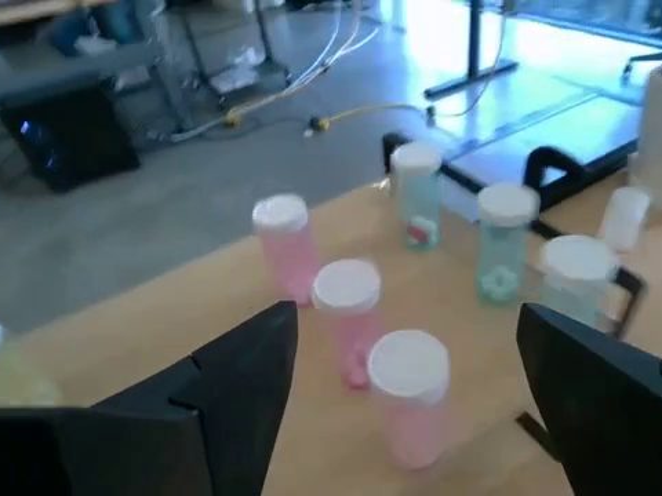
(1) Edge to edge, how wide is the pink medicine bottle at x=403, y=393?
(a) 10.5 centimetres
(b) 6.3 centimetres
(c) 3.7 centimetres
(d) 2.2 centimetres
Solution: (d) 2.2 centimetres
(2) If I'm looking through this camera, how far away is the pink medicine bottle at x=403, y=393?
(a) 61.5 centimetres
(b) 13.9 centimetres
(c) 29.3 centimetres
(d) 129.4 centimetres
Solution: (b) 13.9 centimetres
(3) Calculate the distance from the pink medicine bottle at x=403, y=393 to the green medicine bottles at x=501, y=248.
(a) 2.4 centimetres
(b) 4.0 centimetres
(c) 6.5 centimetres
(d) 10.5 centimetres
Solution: (d) 10.5 centimetres
